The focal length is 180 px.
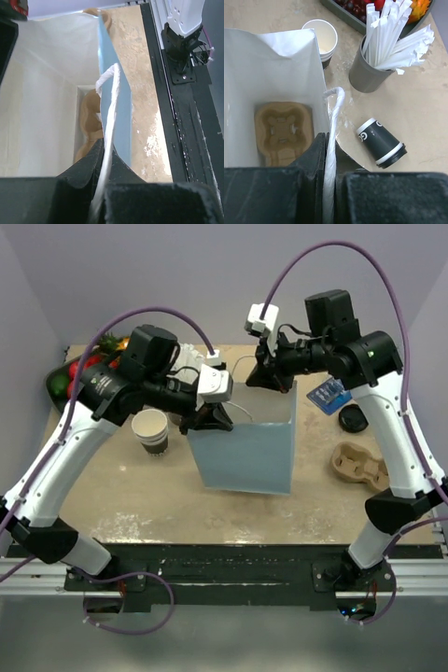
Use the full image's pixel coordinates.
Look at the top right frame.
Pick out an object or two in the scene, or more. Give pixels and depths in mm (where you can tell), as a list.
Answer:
- brown pulp cup carrier (284, 130)
- takeout coffee (380, 142): 460 mm

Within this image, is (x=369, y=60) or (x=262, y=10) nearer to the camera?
(x=369, y=60)

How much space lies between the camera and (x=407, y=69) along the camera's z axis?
1.942 ft

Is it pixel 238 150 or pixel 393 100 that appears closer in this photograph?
pixel 238 150

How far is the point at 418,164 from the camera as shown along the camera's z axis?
1.745 feet

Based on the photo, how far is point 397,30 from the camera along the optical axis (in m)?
0.379

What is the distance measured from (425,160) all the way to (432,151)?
1.25 inches

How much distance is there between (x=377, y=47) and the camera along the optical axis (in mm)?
415

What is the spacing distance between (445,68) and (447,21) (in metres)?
0.146

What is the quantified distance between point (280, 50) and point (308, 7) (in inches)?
19.23

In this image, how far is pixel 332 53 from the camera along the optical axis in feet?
1.455

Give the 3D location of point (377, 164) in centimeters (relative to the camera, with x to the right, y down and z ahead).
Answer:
(10.6, 13.6, 47.4)

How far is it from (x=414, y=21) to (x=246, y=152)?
60.0 cm

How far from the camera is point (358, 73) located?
1.575ft

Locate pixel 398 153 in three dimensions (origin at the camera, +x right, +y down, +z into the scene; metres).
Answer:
(0.150, 0.100, 0.447)

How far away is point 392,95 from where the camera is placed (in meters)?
0.569

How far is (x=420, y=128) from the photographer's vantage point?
555 millimetres
